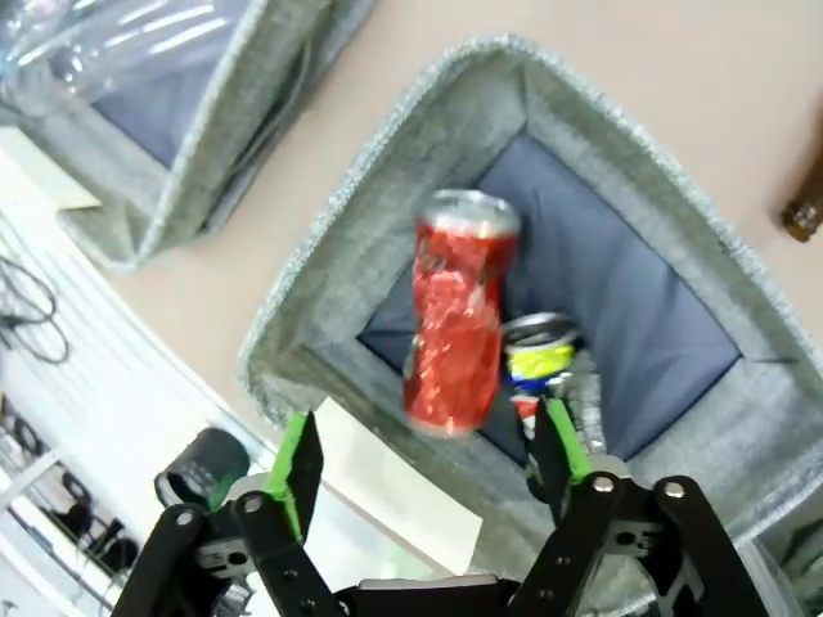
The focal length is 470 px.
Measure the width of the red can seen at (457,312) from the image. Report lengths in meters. 0.041
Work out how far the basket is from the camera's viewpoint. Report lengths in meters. 0.276
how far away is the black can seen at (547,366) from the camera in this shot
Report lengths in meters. 0.252
